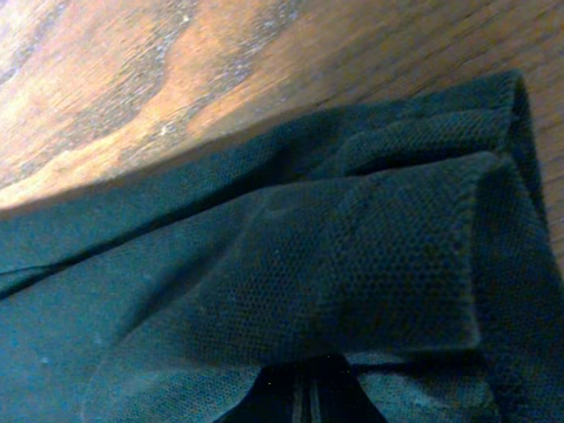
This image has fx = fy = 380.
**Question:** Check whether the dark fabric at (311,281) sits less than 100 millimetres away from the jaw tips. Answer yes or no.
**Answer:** yes

